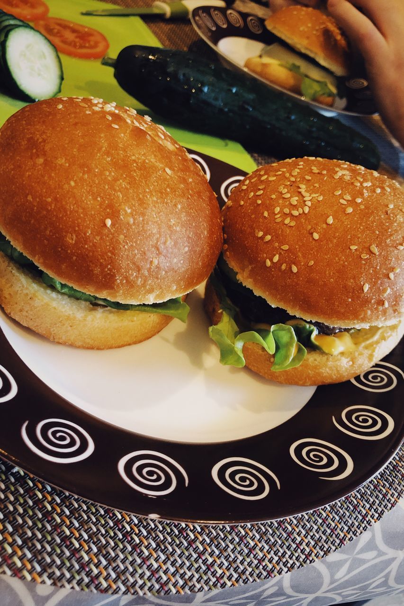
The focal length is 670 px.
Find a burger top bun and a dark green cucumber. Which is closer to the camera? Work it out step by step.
Burger top bun: at (319, 241), depth ≈ 38.5 cm
Dark green cucumber: at (233, 105), depth ≈ 53.2 cm
Compare the depths: 38.5 < 53.2
Answer: burger top bun
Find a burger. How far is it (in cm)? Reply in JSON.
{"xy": [308, 56], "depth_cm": 60.1}
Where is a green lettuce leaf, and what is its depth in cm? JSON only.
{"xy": [154, 307], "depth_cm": 38.9}
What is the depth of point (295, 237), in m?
0.388
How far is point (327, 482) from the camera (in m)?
0.365
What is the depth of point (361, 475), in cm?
37.2
